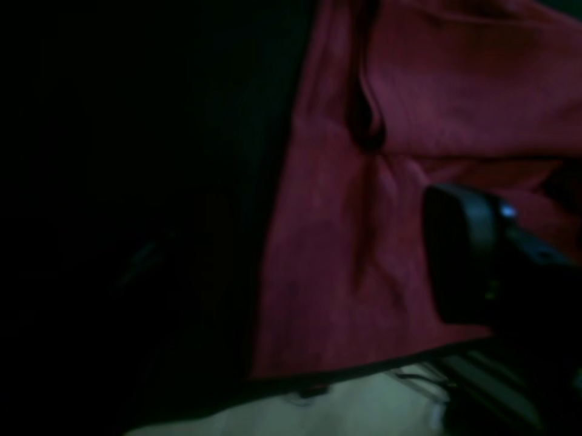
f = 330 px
<question>how far is the spot at pixel <395, 230> from the spot at pixel <441, 137> in real life</question>
<answer>5.8 centimeters</answer>
<question>Compute the depth of the fabric at <330, 254> in camera coordinates.</question>
<answer>15.1 centimeters</answer>
<question>Let me know the depth of the spot at pixel <204, 102>.</question>
<answer>13.7 centimeters</answer>
<question>The spot at pixel <238, 55> further away than the spot at pixel <441, 137>?</question>
<answer>no</answer>
<question>What's the spatial distance between the spot at pixel <238, 55> and the fabric at <330, 254>?</question>
<answer>9.3 centimeters</answer>
<question>distance from camera to the spot at pixel <252, 360>?</question>
<answer>14.2 centimeters</answer>
